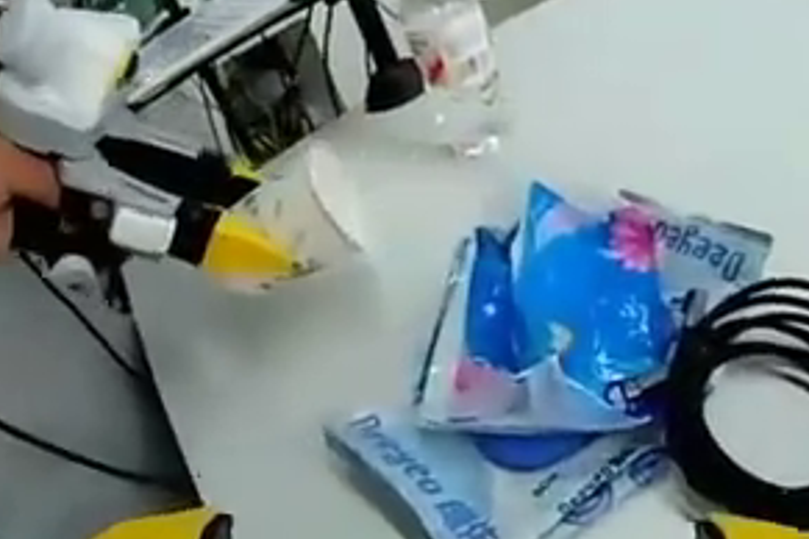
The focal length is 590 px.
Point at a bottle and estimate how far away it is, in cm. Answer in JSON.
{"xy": [448, 31], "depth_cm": 39.6}
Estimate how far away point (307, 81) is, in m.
2.112
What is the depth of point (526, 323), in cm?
25.6
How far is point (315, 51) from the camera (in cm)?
201.6
